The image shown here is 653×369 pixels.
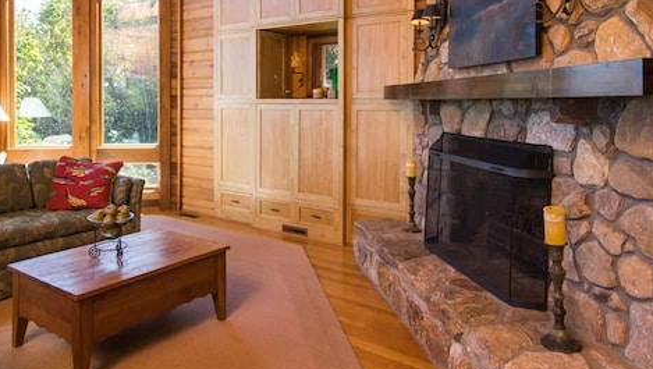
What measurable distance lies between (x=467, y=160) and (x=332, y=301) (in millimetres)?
1282

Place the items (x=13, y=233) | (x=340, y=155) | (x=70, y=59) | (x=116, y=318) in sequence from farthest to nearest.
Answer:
(x=70, y=59) → (x=340, y=155) → (x=13, y=233) → (x=116, y=318)

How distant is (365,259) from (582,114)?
7.31ft

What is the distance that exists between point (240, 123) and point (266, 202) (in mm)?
926

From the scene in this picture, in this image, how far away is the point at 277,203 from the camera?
5595mm

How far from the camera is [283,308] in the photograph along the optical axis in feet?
11.4

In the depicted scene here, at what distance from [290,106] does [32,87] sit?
3.27 metres

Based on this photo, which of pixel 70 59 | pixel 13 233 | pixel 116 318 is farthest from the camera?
pixel 70 59

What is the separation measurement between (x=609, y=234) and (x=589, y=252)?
147mm

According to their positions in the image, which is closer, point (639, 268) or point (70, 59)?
point (639, 268)

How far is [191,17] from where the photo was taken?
6330 millimetres

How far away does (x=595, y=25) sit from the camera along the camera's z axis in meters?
2.29

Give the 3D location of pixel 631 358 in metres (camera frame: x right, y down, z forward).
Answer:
(1.14, 0.65, 2.11)

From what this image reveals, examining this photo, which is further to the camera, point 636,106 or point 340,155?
point 340,155

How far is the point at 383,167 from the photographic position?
4.88 metres

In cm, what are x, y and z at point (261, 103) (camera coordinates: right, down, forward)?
(-69, -85, 562)

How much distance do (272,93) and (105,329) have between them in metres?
3.73

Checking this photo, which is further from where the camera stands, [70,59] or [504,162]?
[70,59]

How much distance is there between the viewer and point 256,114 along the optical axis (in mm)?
5657

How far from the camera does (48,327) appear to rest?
8.32ft

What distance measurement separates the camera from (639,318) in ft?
6.80

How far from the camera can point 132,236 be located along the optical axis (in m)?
3.42

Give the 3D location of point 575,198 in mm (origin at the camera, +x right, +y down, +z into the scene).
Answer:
(1076, 60, 2427)
